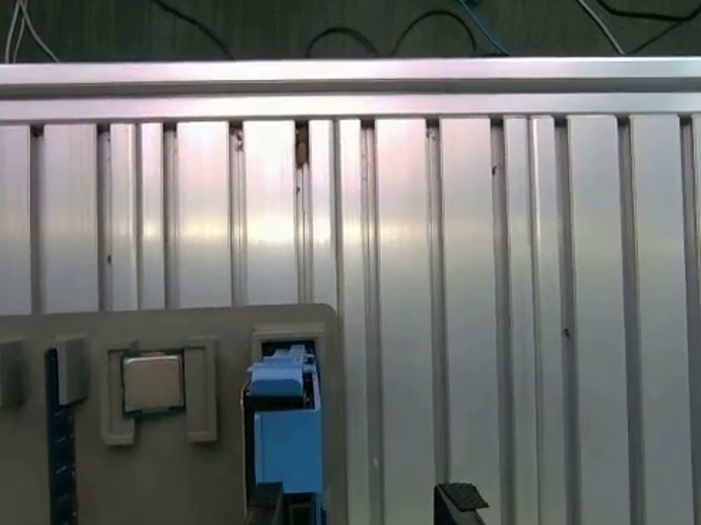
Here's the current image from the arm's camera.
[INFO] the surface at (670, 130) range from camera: 14.4 in
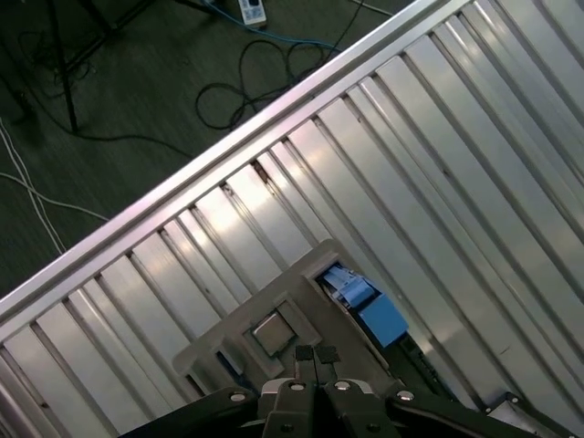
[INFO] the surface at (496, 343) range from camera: 15.0 in
